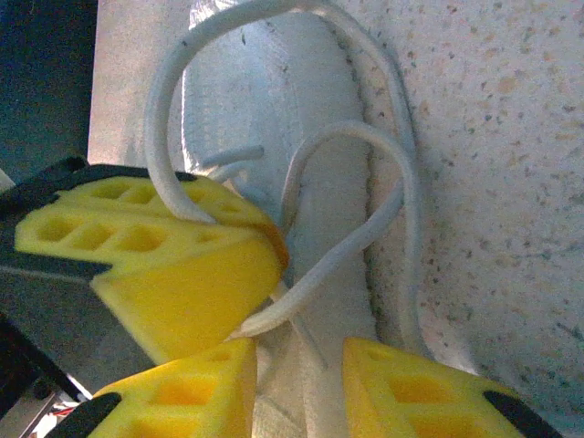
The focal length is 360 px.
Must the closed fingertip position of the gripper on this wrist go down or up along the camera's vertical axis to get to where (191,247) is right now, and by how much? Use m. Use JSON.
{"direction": "up", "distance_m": 0.029}

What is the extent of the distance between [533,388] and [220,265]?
0.268ft

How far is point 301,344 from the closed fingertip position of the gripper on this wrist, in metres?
0.012

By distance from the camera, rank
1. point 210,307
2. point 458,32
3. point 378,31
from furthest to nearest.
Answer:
1. point 378,31
2. point 458,32
3. point 210,307

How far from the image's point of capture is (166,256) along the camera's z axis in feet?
0.256

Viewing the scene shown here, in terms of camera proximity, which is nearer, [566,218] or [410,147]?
[566,218]

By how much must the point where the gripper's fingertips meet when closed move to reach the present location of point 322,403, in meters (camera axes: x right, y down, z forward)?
(0.007, 0.017, 0.007)

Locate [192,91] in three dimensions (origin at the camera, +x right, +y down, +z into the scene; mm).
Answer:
(-50, -64, 174)

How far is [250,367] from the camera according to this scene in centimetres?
8.6

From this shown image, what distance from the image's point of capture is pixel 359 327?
11.2 centimetres

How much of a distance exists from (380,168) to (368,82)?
1.29 inches

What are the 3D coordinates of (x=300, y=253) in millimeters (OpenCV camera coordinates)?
(2, 10, 116)

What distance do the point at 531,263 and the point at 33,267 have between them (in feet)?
0.377

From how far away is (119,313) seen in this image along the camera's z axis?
2.93 inches

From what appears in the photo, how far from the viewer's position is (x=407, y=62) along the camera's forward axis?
117 millimetres

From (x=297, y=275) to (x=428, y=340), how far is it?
0.148ft

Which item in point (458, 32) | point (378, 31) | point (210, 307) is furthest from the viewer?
point (378, 31)

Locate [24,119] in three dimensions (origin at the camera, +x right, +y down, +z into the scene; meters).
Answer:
(-0.475, -0.181, 0.623)

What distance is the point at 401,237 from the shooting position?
11.8 centimetres

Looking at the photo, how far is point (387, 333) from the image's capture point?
12.1 centimetres

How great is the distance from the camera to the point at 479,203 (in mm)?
98

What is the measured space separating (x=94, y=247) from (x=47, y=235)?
1.3cm

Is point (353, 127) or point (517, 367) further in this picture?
point (353, 127)

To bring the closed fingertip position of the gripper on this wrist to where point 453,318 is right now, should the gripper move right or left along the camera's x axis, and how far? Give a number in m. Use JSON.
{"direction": "right", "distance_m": 0.045}

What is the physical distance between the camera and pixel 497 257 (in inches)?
3.70

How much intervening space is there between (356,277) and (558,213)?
0.059 meters
